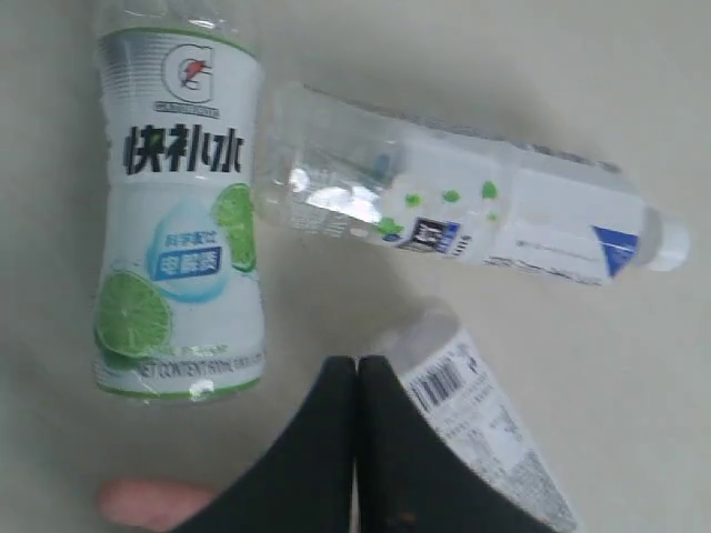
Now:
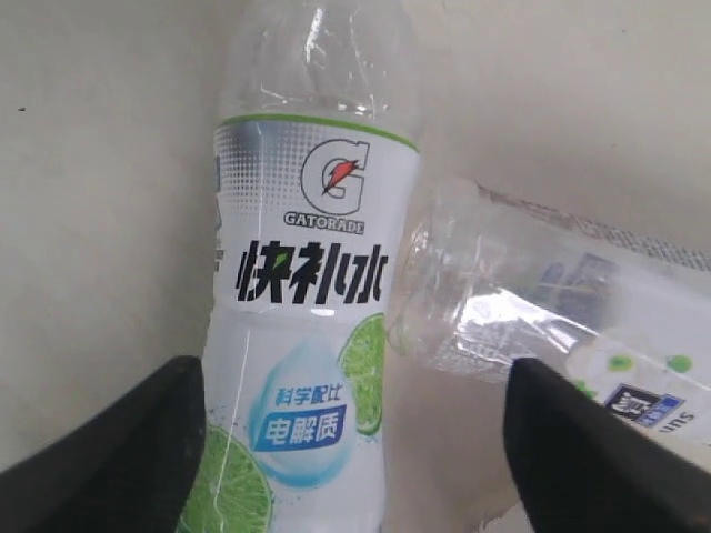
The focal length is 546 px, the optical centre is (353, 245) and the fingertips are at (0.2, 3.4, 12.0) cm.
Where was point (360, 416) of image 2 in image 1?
[234, 257]
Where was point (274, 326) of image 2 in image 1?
[157, 190]
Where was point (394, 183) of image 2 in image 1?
[239, 81]
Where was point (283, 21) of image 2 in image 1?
out of view
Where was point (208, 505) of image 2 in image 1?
[122, 325]
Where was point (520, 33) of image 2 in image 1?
out of view
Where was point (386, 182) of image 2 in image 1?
[231, 79]
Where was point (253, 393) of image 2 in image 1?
[147, 240]
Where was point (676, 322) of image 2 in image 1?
[446, 168]
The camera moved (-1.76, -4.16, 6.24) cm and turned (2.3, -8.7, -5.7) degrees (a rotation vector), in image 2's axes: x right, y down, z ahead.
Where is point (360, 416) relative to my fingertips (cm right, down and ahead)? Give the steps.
Match in image 1: (234, 257)
Lens distortion: small
With the camera's turn undone = (234, 257) rotated by (-2.3, 8.7, 5.7) degrees = (317, 271)
Disparity in y = 271 - 416 = -145 px
Pixels from centre = 271 - 245 = 26 px
Depth = (focal length * move down - pixels from centre * move ahead) / disparity = (546 * (-4.16) - 26 * 6.24) / (-145) = (-2271.36 - 162.24) / (-145) = -2433.6 / (-145) = 16.8 cm
Right of the camera = (x - centre x) * depth / focal length = (360 - 353) * 16.8 / 546 = 0.2 cm
Down from the camera = (y - centre y) * depth / focal length = (416 - 245) * 16.8 / 546 = 5.3 cm
Offset = (right, down, depth) - fingertips = (0.2, 5.3, 16.8) - (0.2, 3.4, 12.0) = (0.0, 1.9, 4.8) cm
Between the fingers? no
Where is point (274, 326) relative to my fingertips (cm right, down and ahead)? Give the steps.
Match in image 1: (157, 190)
Lens distortion: small
With the camera's turn undone = (157, 190) rotated by (-2.3, 8.7, 5.7) degrees = (252, 200)
Disparity in y = 200 - 326 = -126 px
Pixels from centre = 200 - 245 = -45 px
Depth = (focal length * move down - pixels from centre * move ahead) / disparity = (546 * (-4.16) - (-45) * 6.24) / (-126) = (-2271.36 - (-280.8)) / (-126) = -1990.56 / (-126) = 15.8 cm
Right of the camera = (x - centre x) * depth / focal length = (274 - 353) * 15.8 / 546 = -2.3 cm
Down from the camera = (y - centre y) * depth / focal length = (326 - 245) * 15.8 / 546 = 2.3 cm
Offset = (right, down, depth) - fingertips = (-2.3, 2.3, 15.8) - (0.2, 3.4, 12.0) = (-2.5, -1.1, 3.8) cm
Between the fingers? no
